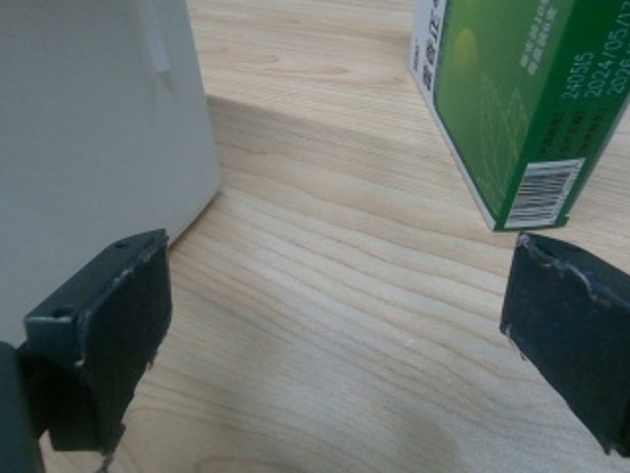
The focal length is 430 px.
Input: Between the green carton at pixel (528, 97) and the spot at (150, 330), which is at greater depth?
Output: the green carton at pixel (528, 97)
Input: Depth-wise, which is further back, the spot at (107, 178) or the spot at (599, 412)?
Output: the spot at (107, 178)
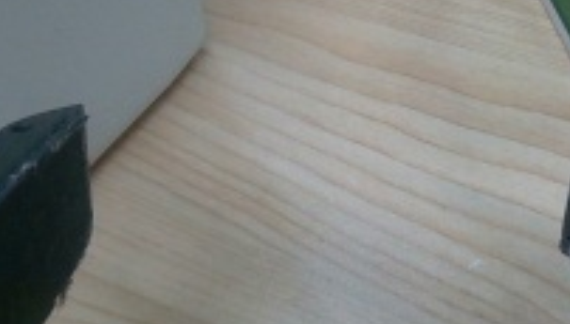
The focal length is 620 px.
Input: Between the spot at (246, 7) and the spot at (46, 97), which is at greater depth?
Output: the spot at (246, 7)
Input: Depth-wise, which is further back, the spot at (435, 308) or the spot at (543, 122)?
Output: the spot at (543, 122)
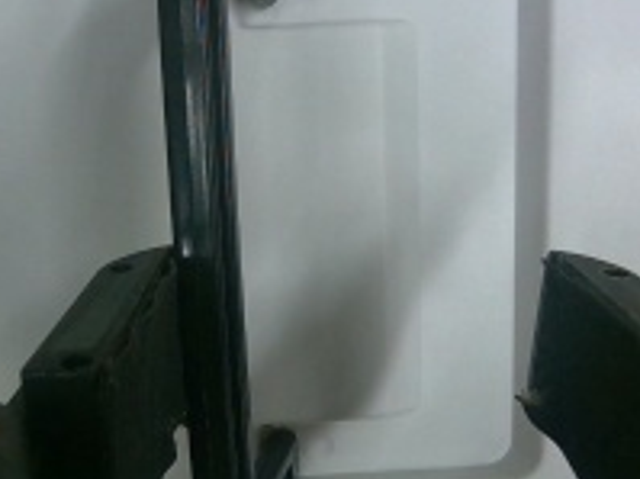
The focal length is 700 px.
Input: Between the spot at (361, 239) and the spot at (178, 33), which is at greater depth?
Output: the spot at (361, 239)
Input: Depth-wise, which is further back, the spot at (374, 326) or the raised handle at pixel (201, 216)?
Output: the spot at (374, 326)
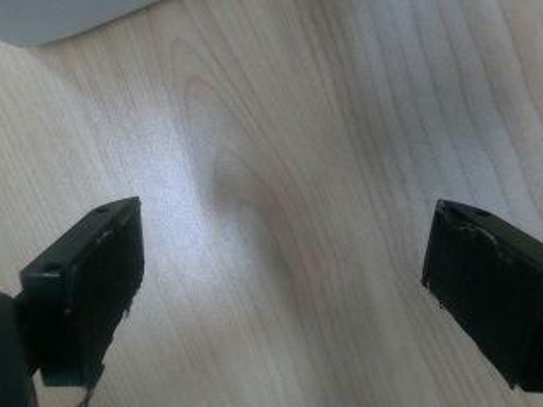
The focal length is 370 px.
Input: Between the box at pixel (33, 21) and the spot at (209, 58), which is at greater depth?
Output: the spot at (209, 58)
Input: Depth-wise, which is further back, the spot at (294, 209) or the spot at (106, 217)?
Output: the spot at (294, 209)
